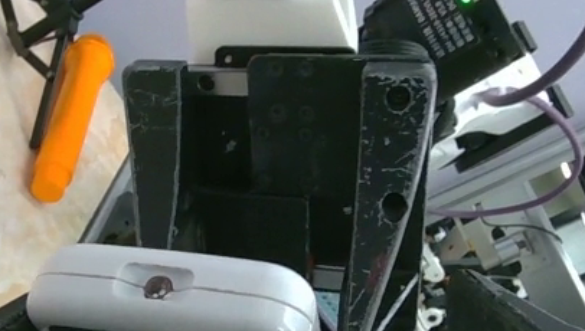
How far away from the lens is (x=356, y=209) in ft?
0.624

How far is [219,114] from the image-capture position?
8.69 inches

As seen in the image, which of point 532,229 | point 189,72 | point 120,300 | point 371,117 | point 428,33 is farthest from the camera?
point 532,229

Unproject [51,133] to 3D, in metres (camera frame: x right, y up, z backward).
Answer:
(-0.204, 0.027, -0.519)

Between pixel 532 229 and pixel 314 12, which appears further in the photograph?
pixel 532 229

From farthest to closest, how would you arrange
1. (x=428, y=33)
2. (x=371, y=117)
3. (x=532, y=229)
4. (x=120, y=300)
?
(x=532, y=229)
(x=428, y=33)
(x=371, y=117)
(x=120, y=300)

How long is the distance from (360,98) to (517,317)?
105 millimetres

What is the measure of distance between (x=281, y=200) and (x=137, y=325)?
0.380ft

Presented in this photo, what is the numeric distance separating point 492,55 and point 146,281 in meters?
0.203

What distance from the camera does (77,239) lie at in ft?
1.693

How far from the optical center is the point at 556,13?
29.37 inches

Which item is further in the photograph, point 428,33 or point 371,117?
point 428,33

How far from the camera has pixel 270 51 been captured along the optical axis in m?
0.220

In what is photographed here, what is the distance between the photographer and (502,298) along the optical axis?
0.124 m

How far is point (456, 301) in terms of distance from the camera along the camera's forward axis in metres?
0.138

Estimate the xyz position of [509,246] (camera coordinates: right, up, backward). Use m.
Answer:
(0.366, -0.139, -1.063)

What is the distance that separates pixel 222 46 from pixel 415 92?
0.073 m

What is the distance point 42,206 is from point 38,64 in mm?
130

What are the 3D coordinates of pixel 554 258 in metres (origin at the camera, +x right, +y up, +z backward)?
(0.421, -0.151, -1.014)

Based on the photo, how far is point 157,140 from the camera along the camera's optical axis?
0.676 feet

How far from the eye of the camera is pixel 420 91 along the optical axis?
18.9cm

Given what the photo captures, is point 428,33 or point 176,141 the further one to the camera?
point 428,33

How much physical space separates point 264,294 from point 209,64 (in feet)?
0.451
